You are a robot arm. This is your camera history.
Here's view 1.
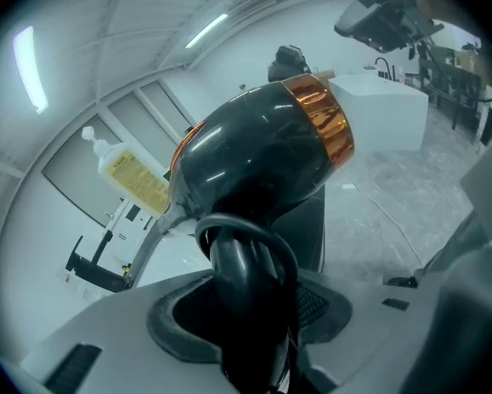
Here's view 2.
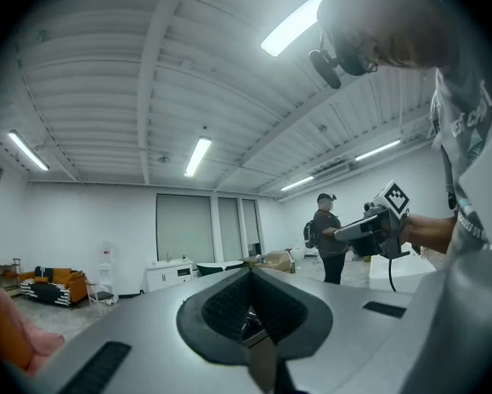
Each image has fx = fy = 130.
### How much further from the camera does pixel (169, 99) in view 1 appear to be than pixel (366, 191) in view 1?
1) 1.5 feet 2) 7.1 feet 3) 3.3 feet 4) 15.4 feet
2)

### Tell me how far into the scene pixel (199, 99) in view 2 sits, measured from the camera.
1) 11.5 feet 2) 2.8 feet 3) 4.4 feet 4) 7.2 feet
3)

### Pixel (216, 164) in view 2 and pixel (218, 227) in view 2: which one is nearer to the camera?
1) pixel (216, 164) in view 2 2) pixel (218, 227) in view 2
1)

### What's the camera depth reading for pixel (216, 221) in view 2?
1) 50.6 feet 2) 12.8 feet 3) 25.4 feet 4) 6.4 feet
2)

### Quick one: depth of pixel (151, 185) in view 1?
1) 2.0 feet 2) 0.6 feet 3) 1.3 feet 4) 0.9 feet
4)

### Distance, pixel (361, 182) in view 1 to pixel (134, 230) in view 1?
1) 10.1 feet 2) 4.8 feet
1)

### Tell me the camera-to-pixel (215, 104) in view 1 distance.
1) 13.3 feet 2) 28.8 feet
1)

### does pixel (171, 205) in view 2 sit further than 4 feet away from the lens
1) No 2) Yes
2)

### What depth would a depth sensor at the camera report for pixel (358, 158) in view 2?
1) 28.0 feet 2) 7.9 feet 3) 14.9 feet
2)

